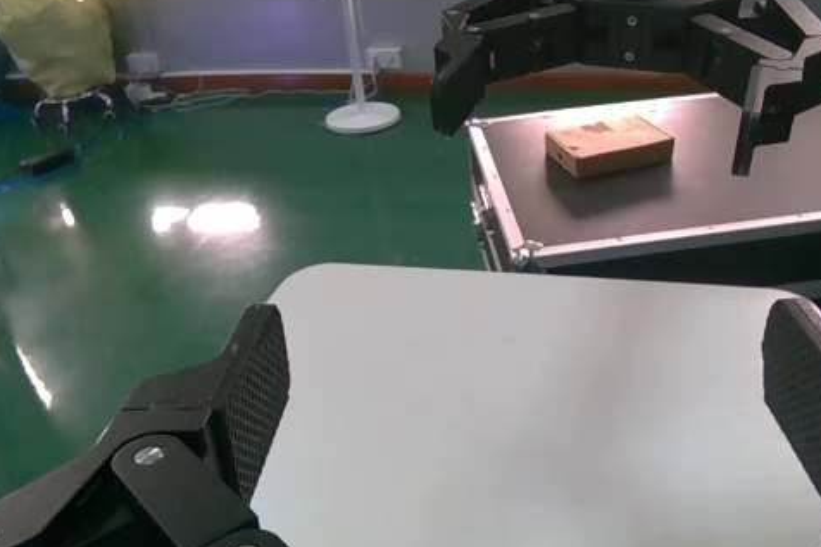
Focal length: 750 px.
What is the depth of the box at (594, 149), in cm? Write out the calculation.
Actual span ≈ 25.7 cm
Edge pixels: (550, 156), (672, 137)
Span in the image = √((672 − 550)² + (156 − 137)²) = 123 px
Distance from the camera = focal length × actual span ÷ span in the image = 750 × 25.7 ÷ 123 = 156.7 cm
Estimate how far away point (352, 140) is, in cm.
332.7
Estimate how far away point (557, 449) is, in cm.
60.9
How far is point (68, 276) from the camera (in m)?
2.318
